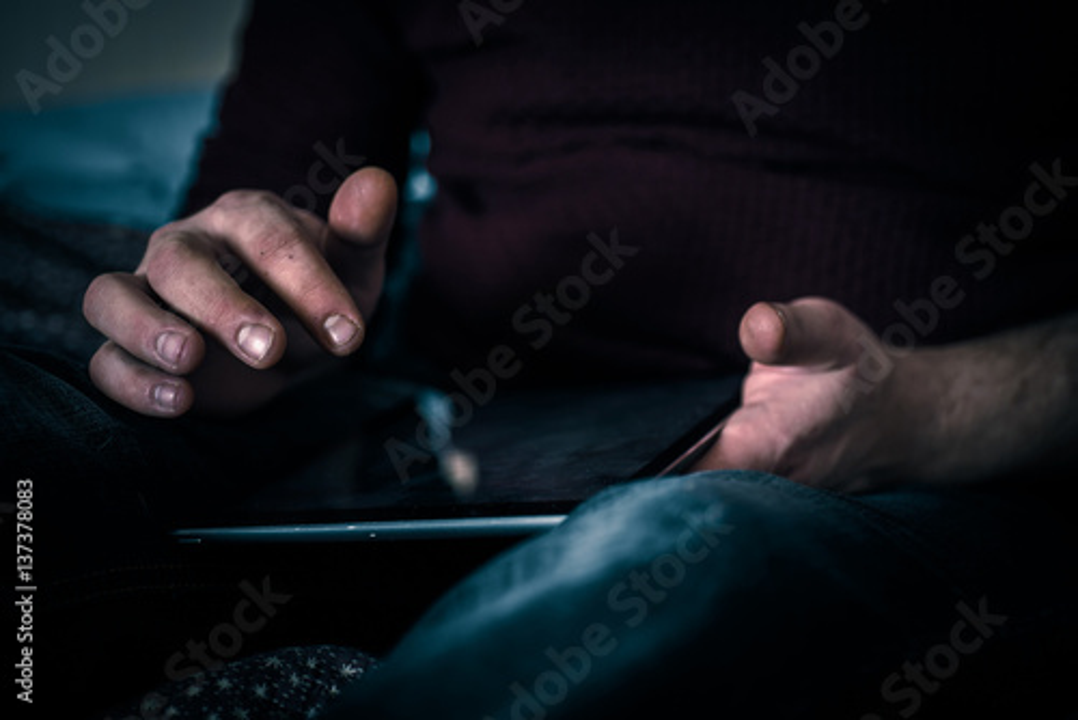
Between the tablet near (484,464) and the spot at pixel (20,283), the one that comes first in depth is the tablet near (484,464).
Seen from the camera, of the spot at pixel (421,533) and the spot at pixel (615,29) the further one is the spot at pixel (615,29).
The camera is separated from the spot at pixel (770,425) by 41.1 centimeters.
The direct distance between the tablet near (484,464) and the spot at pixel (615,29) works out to 25.6 centimeters.
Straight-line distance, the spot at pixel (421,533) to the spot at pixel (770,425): 15.9 centimeters.
